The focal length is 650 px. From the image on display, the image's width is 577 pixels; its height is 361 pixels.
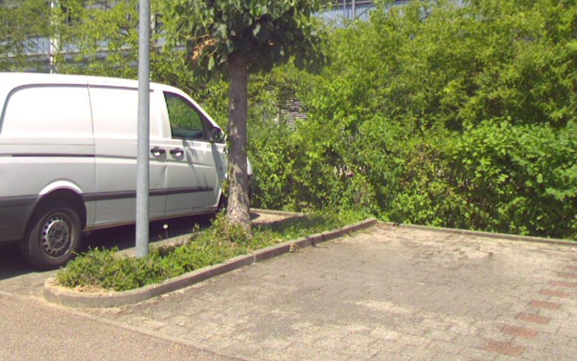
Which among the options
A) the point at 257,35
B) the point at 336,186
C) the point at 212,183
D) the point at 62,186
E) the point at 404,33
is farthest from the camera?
the point at 404,33

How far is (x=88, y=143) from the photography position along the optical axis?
6357 mm

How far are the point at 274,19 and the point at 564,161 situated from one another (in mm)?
3838

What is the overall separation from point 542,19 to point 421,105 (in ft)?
7.59

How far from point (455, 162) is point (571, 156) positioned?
1.36m

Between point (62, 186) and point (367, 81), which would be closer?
point (62, 186)

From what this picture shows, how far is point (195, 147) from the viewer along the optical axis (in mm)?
8010

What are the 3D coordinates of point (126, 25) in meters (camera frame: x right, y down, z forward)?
(-3.50, -3.25, 13.52)

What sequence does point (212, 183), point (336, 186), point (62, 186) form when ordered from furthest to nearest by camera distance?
point (336, 186), point (212, 183), point (62, 186)

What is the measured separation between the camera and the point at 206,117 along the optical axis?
834 cm

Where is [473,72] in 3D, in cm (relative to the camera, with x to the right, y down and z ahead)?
(253, -147, 942)

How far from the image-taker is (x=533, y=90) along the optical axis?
28.7 feet

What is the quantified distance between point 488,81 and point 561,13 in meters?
1.29

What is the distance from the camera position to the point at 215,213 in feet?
28.1

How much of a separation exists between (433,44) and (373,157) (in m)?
1.91

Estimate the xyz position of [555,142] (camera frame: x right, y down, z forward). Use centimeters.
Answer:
(307, -46, 812)

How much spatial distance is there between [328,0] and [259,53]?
0.91m

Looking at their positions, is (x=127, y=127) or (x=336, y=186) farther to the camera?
(x=336, y=186)

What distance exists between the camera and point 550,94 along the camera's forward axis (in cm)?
876

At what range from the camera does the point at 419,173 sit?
29.7ft

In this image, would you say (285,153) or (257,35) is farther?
(285,153)

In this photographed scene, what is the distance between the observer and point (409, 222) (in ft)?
29.2

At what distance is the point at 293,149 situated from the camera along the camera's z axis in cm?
1011
